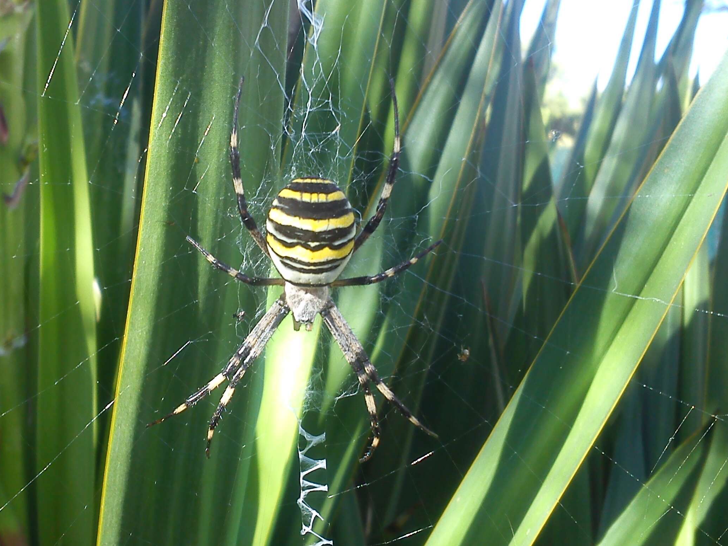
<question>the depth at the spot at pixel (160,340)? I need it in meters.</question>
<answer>Roughly 0.05 meters.</answer>
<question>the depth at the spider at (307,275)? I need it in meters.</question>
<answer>Roughly 0.08 meters.</answer>
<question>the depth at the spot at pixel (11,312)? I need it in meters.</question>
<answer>Roughly 0.06 meters.</answer>
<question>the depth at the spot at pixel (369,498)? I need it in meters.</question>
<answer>Roughly 0.07 meters.</answer>
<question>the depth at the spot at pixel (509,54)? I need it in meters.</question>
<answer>Roughly 0.08 meters.</answer>
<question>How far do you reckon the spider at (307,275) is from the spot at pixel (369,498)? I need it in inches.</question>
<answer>Roughly 1 inch.</answer>
